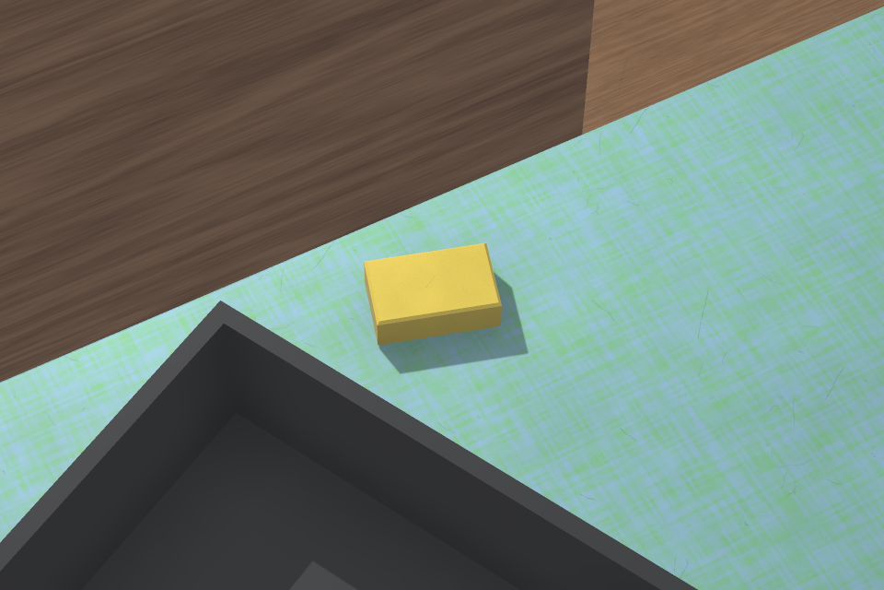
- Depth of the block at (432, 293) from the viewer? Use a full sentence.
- The estimated depth of the block at (432, 293) from the camera is 99.8 centimetres.
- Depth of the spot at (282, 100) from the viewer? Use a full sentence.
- The estimated depth of the spot at (282, 100) from the camera is 146.7 centimetres.
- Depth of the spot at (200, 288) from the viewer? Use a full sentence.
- The estimated depth of the spot at (200, 288) from the camera is 158.7 centimetres.
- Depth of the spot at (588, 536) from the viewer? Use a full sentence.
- The estimated depth of the spot at (588, 536) from the camera is 86.7 centimetres.
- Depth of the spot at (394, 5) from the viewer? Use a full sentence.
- The estimated depth of the spot at (394, 5) from the camera is 144.9 centimetres.
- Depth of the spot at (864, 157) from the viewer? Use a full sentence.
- The estimated depth of the spot at (864, 157) from the camera is 106.6 centimetres.
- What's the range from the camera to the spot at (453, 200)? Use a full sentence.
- The camera is separated from the spot at (453, 200) by 105.1 centimetres.
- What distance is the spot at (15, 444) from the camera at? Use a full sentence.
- Relative to the camera, the spot at (15, 444) sits at a depth of 97.5 centimetres.
